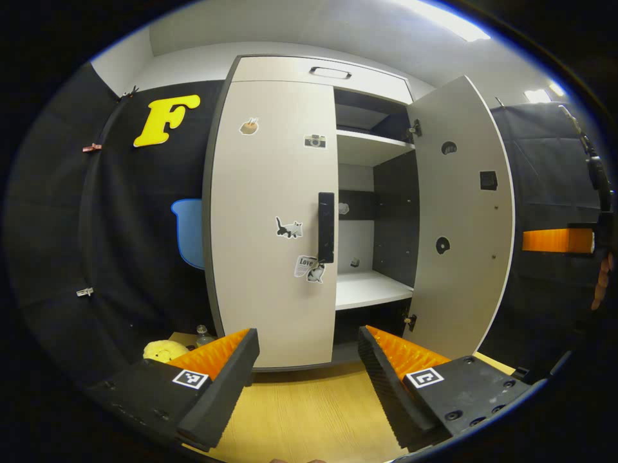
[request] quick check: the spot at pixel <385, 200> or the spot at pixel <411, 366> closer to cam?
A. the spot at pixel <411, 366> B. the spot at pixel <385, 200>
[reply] A
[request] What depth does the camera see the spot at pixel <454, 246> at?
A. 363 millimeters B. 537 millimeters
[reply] A
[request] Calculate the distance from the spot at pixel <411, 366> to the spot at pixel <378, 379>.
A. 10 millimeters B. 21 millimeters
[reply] B
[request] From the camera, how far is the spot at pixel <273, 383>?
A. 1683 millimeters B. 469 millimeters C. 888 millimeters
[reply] B
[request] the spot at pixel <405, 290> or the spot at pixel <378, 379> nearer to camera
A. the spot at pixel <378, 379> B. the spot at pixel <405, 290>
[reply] A
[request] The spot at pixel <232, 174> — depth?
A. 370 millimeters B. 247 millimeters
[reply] A
